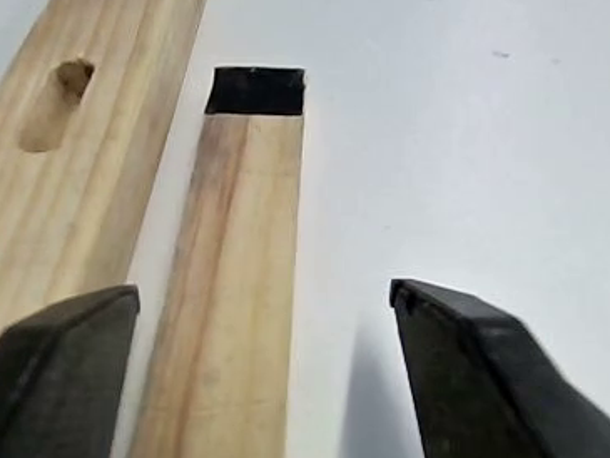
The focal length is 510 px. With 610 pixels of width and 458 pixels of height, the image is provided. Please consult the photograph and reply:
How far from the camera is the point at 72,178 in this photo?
0.113 m

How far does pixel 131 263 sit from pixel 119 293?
4.0 centimetres

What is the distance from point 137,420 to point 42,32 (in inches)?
4.38

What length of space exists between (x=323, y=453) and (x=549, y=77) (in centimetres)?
12.8

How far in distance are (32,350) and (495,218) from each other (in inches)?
4.25

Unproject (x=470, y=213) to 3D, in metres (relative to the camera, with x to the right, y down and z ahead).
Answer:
(0.042, -0.004, 0.131)

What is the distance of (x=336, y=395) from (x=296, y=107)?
0.251 feet

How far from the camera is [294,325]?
11.6 centimetres

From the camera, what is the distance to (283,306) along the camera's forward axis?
0.107 meters

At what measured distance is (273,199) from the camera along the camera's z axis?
0.400 ft

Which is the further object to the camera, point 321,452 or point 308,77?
point 308,77

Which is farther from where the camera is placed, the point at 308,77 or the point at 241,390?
the point at 308,77

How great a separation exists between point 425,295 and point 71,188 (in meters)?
0.080

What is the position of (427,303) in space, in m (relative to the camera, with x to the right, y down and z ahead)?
(0.020, 0.012, 0.084)

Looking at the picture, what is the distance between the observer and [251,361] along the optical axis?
3.95 inches

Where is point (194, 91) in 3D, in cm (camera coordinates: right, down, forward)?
(-3.5, -4.3, 15.9)

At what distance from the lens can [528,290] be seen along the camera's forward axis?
0.393ft

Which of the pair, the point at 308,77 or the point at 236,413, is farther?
the point at 308,77

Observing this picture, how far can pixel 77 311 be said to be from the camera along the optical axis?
0.252 ft

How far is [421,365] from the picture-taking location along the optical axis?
0.085m

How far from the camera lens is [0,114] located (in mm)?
126
